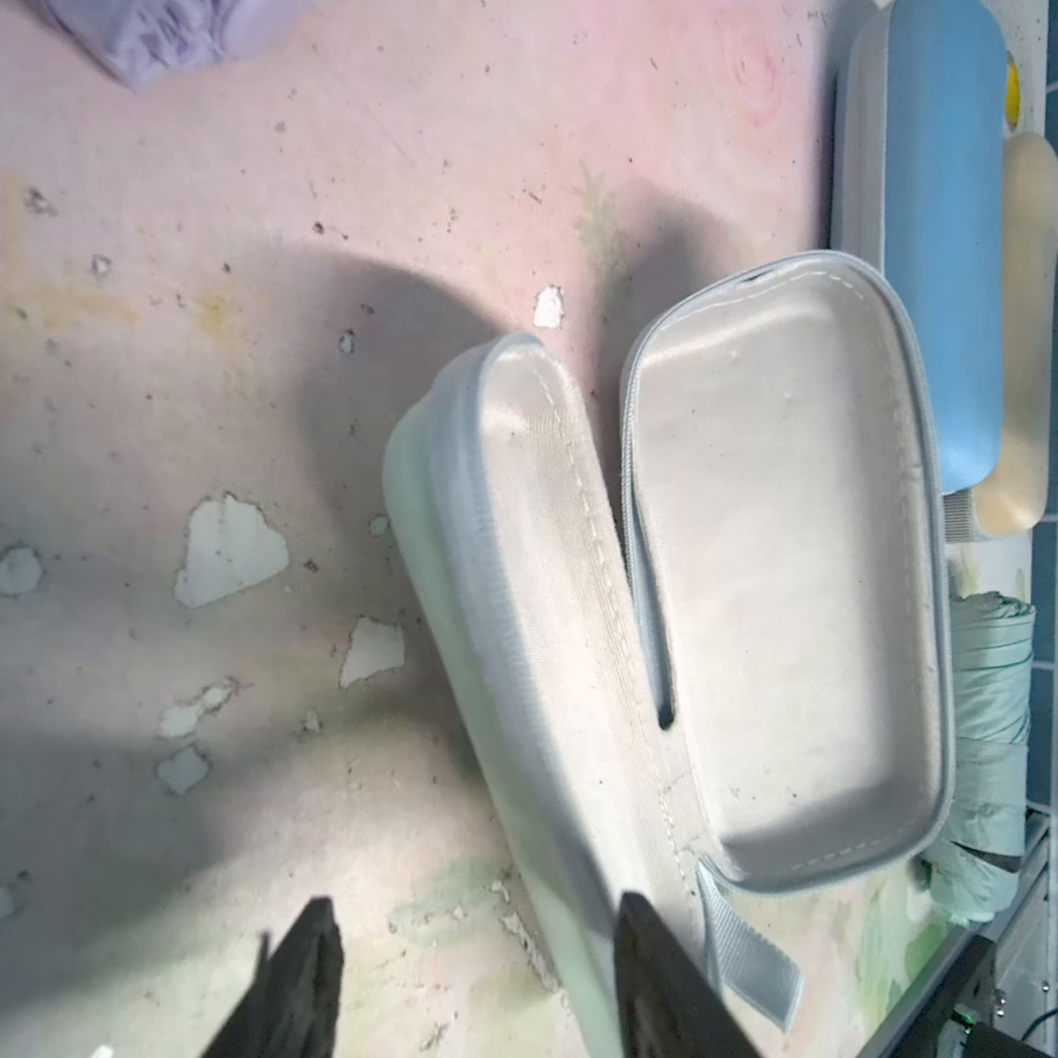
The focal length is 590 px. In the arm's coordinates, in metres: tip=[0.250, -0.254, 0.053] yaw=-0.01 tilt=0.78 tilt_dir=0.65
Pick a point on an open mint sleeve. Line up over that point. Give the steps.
Open mint sleeve: pixel (786, 587)
Where the gripper would land: (362, 819)
Offset right in the picture ≈ 0.108 m
Offset up in the picture ≈ 0.043 m
Picture right, in the arm's axes = (cos(yaw), sin(yaw)) = (cos(-0.01), sin(-0.01)) = (1.000, -0.010)
Picture up, in the arm's axes = (-sin(yaw), cos(yaw)) = (0.010, 1.000)
Move = offset right * picture right + offset up * picture up = 0.108 * (1.000, -0.010) + 0.043 * (0.010, 1.000) = (0.108, 0.042) m
Goal = tip + move = (0.250, -0.254) + (0.108, 0.042) = (0.358, -0.212) m
Distance to move = sqrt(0.108^2 + 0.042^2) = 0.116 m
Lined up before the move (within 0.02 m)? 0.116 >= 0.02, so no
